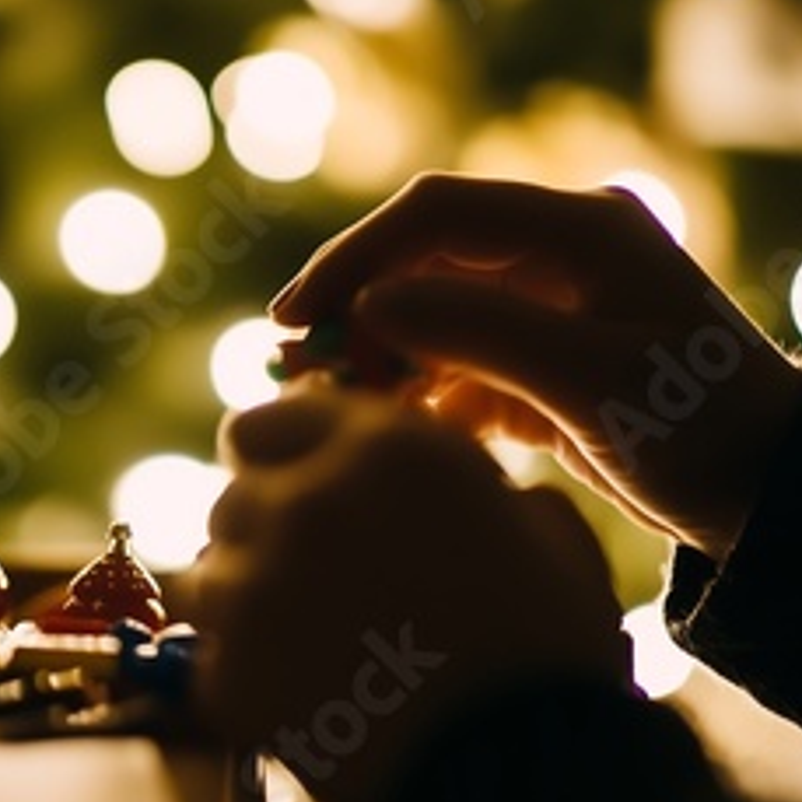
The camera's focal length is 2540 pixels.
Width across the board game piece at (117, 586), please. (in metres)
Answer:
0.026 metres
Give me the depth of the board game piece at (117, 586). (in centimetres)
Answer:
72.5 centimetres
